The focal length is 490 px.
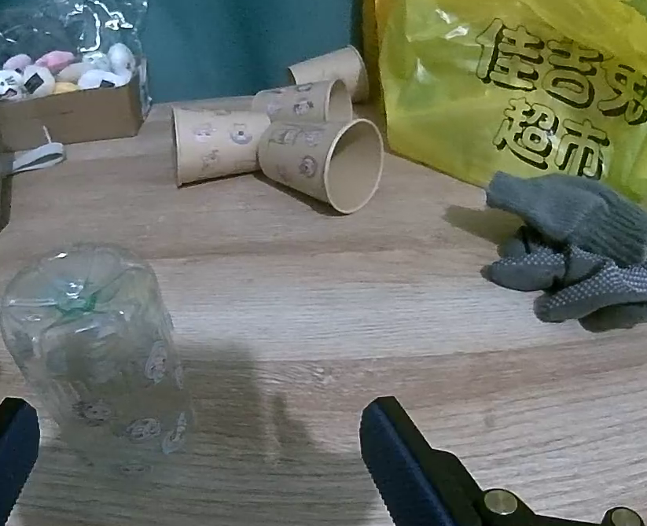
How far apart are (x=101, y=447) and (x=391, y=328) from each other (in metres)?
0.173

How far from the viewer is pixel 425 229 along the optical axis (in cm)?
35.7

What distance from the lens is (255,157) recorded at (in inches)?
15.78

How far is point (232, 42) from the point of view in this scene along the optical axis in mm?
574

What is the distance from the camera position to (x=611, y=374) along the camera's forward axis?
0.809 ft

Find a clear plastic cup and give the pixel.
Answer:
(101, 358)

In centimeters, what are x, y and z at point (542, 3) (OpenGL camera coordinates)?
(18.4, 19.5, -31.3)

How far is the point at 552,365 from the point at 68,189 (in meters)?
0.428

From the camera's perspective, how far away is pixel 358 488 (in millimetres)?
201

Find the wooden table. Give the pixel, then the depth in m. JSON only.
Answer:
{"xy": [285, 291], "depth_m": 0.305}

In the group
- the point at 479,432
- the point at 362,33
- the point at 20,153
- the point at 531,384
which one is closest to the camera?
the point at 479,432

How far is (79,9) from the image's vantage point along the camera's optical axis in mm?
463

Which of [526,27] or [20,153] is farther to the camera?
[20,153]

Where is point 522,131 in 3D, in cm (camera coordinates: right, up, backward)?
(17.2, 10.6, -37.4)

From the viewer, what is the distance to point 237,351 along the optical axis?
0.870ft

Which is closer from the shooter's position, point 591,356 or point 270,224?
point 591,356

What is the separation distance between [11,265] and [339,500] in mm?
298

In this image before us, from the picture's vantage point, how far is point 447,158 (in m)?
0.416

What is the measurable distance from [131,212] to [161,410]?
24.6 centimetres
